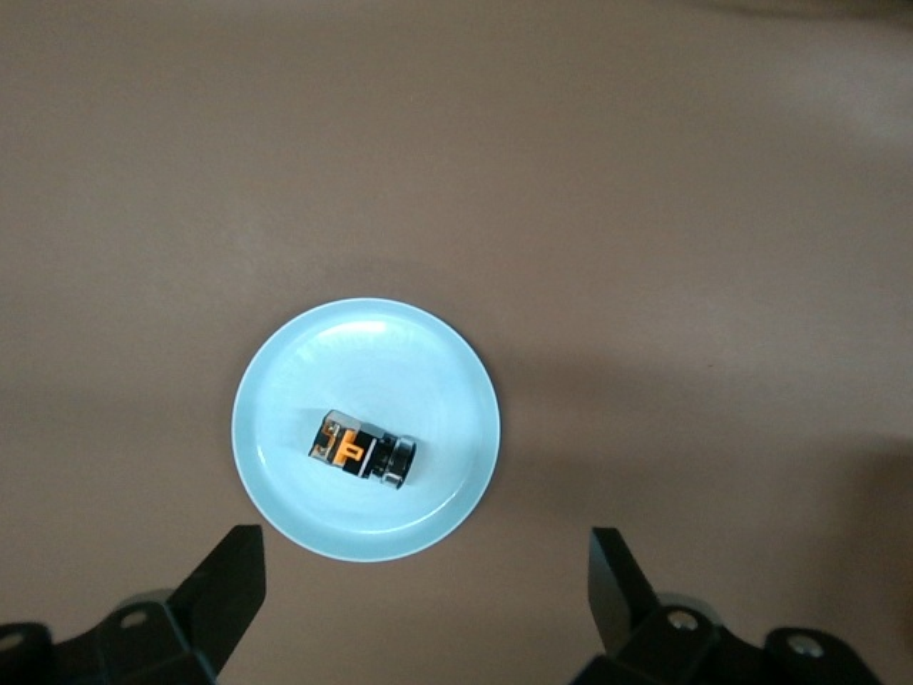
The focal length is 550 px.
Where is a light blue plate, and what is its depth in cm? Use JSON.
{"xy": [381, 363], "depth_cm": 39.7}
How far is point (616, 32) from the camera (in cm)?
39.9
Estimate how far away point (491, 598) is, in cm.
41.2
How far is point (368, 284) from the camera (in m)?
0.398
